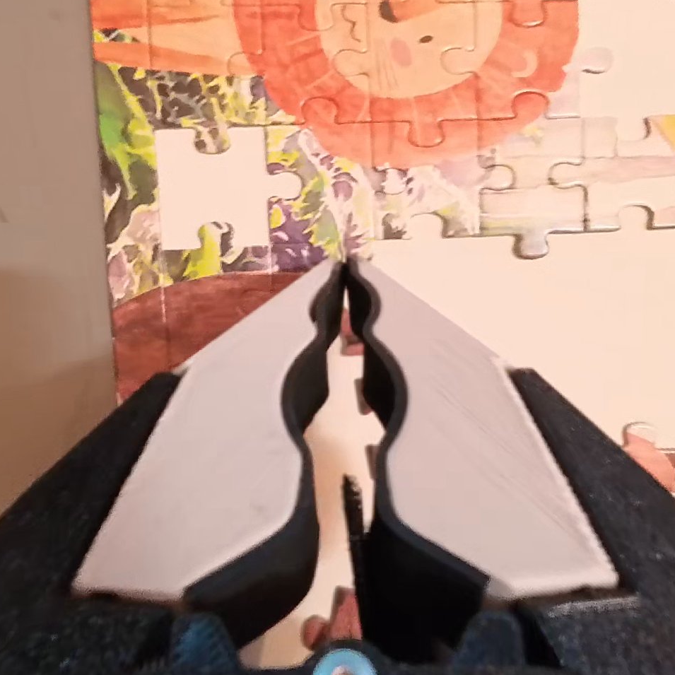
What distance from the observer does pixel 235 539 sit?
0.070m

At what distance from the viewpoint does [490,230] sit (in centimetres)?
16.8

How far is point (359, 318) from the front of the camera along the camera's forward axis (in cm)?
12.6

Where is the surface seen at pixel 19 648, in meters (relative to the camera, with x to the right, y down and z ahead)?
(-0.032, 0.032, 0.060)

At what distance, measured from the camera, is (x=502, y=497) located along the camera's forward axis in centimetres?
7.4

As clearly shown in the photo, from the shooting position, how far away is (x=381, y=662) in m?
0.055

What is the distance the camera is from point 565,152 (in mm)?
167

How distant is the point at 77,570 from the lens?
6.7cm

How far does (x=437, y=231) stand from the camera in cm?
17.0

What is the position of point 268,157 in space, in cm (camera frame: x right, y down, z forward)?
(-2.0, -5.3, 16.6)

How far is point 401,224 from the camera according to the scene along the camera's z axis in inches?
6.61
